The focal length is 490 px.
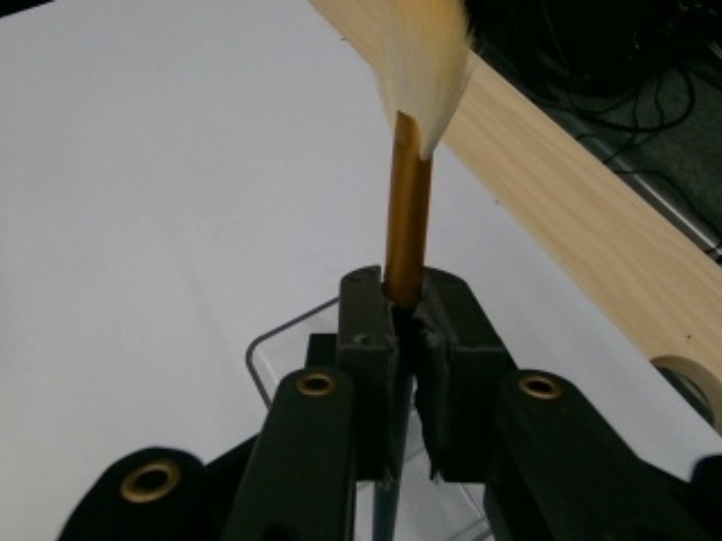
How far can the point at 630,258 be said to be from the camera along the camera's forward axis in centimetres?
31.6

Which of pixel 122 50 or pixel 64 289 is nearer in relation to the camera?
pixel 64 289

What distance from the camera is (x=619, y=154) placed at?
1178 millimetres

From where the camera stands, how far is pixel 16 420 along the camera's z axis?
25.4cm

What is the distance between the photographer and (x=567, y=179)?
1.153ft

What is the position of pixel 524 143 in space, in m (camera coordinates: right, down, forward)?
(0.123, -0.096, 0.371)

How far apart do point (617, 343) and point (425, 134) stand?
0.749ft

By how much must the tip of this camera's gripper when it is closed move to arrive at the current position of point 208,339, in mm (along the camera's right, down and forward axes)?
(-92, 32, 161)

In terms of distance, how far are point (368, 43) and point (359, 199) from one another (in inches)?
7.53

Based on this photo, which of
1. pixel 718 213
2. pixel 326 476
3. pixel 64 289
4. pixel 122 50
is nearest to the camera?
pixel 326 476

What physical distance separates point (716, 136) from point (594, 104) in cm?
28.4

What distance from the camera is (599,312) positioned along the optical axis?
0.900 ft

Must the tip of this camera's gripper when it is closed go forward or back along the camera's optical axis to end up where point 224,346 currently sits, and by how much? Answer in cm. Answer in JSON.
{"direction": "forward", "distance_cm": 15.8}

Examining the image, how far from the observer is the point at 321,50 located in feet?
1.316

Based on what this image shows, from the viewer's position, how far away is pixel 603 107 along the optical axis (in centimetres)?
125.9

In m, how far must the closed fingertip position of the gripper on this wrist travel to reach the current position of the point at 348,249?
0.190

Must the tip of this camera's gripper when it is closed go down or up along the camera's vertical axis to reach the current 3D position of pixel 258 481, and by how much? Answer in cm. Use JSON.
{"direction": "down", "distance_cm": 1.6}

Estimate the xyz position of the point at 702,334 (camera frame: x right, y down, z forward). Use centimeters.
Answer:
(19.8, 3.7, 28.8)

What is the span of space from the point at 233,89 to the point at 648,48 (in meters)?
1.236

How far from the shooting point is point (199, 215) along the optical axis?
320 millimetres

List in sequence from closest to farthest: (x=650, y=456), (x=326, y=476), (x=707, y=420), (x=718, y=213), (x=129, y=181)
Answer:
(x=326, y=476) → (x=650, y=456) → (x=707, y=420) → (x=129, y=181) → (x=718, y=213)

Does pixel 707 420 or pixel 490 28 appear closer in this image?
pixel 707 420

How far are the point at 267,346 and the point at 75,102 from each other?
1.100 ft

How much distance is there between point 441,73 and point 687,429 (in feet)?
0.797

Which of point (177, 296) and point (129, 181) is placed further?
point (129, 181)

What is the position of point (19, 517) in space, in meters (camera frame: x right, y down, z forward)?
(-0.164, 0.119, 0.230)

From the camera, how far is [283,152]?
34.4cm
